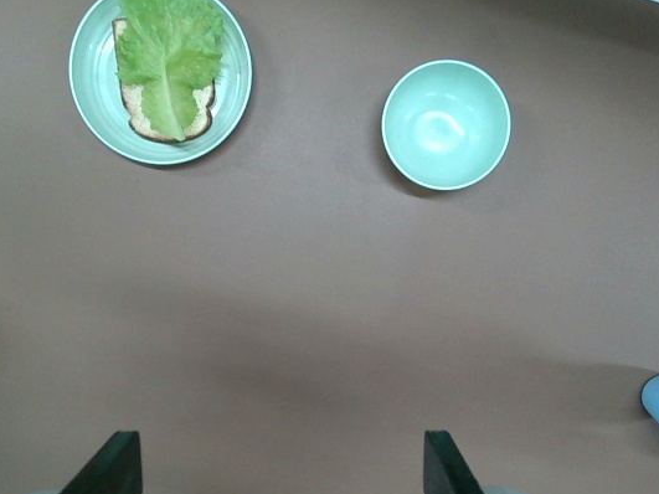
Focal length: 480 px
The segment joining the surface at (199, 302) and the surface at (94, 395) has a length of 17.0 centimetres.
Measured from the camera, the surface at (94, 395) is 55.8 centimetres away.
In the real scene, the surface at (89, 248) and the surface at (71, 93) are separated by 17.7 centimetres, point to point.
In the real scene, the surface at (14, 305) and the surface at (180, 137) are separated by 29.2 centimetres, point to point.
